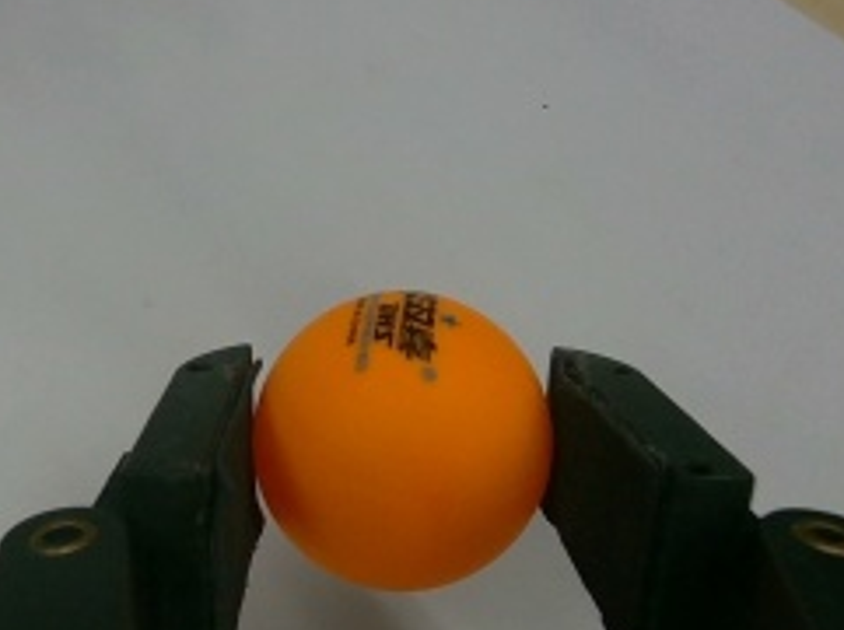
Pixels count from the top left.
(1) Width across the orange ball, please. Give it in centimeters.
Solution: 3 centimetres.
